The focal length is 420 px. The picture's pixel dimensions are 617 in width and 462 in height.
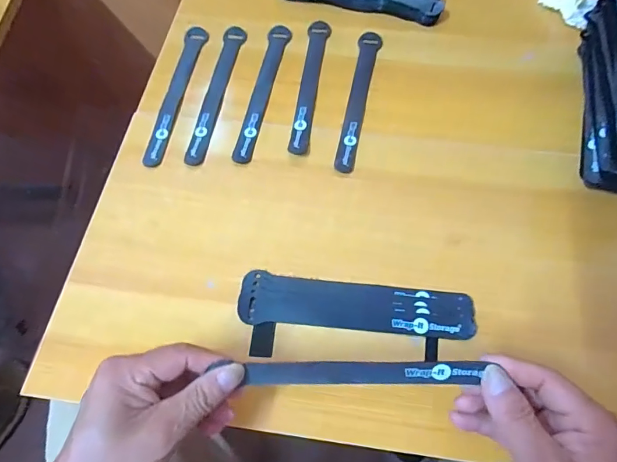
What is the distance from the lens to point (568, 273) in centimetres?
37.3

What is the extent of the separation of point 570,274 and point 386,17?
367 millimetres

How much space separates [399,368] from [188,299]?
0.195 meters

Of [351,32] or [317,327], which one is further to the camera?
[351,32]

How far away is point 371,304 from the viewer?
1.205 feet

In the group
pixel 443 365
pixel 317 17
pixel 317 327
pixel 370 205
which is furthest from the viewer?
pixel 317 17

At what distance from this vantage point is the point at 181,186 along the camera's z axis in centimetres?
42.9

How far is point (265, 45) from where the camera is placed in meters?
0.509

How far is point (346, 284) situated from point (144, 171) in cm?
23.8

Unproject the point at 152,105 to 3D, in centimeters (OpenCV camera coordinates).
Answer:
(-17.3, -14.0, 47.5)

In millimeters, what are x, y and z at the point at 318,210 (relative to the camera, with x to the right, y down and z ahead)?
(10, -20, 411)

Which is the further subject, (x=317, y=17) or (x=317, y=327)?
(x=317, y=17)

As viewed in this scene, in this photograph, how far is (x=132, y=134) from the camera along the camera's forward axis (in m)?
0.458

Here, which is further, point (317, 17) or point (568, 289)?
point (317, 17)

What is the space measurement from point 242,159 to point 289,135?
2.26 inches

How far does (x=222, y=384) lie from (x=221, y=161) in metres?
0.242

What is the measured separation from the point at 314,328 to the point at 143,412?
0.505 ft

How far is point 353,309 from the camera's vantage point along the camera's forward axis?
14.48 inches

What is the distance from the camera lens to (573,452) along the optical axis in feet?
0.773

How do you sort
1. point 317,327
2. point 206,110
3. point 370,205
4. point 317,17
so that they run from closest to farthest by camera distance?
1. point 317,327
2. point 370,205
3. point 206,110
4. point 317,17

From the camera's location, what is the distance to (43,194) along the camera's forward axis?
3.461ft

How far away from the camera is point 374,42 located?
0.500 metres

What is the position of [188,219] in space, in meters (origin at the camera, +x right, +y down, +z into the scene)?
(-0.116, -0.011, 0.411)
